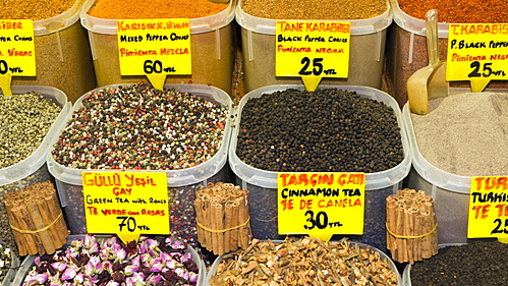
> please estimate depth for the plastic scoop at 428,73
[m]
1.41
